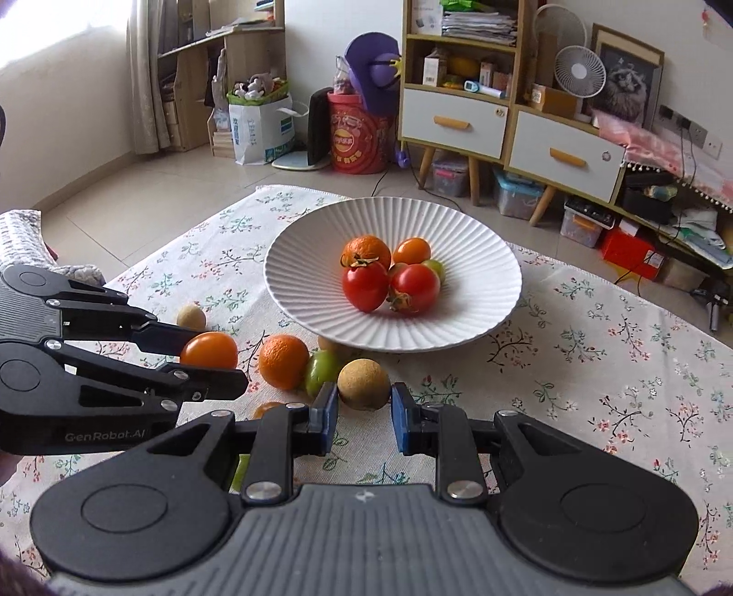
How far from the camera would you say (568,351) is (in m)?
0.25

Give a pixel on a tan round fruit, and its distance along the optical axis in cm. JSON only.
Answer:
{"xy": [364, 382], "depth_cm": 13.2}

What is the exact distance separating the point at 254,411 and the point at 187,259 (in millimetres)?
220

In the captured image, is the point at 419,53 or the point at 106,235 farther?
the point at 106,235

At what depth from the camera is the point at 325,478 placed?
7.08 inches

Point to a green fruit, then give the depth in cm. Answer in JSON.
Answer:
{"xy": [320, 371], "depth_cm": 21.0}

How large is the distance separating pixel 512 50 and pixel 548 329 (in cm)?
93.5

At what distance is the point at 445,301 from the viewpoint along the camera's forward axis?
10.49 inches

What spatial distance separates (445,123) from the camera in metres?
0.96

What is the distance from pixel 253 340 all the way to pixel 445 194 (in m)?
1.10

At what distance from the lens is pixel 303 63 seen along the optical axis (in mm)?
1318

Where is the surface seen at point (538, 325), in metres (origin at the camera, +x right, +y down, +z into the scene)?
(0.152, 0.012, 0.269)

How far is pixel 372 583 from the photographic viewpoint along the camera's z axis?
0.118 feet

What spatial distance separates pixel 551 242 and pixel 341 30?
123.4 cm

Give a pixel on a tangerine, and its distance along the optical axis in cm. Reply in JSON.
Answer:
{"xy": [283, 360], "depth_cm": 20.8}

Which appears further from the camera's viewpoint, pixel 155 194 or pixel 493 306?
pixel 155 194

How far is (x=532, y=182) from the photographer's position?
1.01 meters

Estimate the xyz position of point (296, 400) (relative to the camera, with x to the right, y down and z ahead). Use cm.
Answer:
(-4.5, 5.9, 21.9)

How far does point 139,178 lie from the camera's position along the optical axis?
4.876ft

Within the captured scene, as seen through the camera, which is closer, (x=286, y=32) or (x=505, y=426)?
(x=505, y=426)
